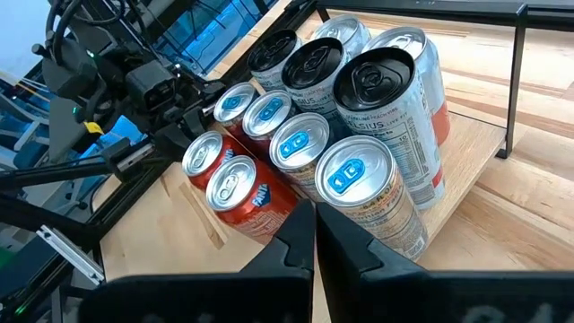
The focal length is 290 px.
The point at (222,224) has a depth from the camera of eighteen inches.
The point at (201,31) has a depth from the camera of one hundred twenty-eight inches.
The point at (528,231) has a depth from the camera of eleven inches.
